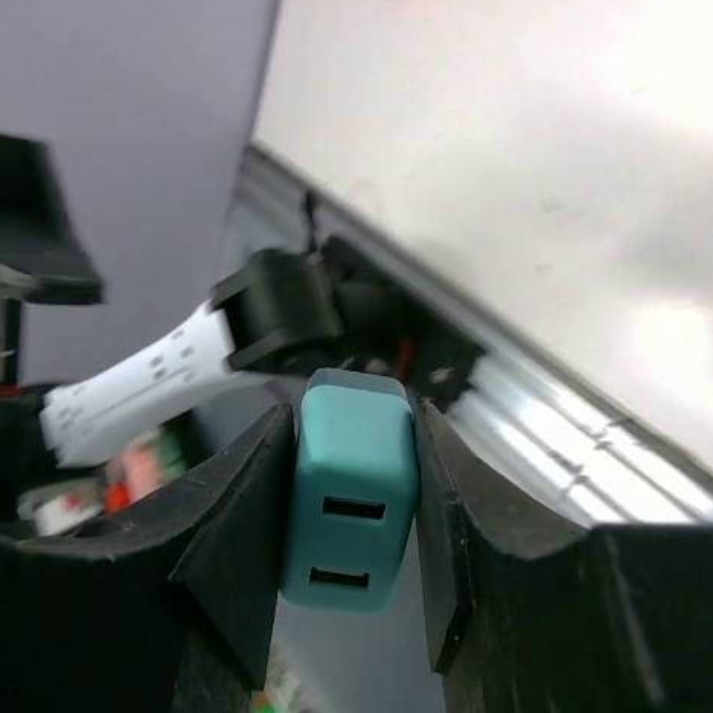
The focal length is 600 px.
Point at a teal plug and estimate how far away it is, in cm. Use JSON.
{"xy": [355, 483], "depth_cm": 11.2}
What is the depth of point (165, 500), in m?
0.09
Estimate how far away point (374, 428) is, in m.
0.12
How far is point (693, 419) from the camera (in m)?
0.33
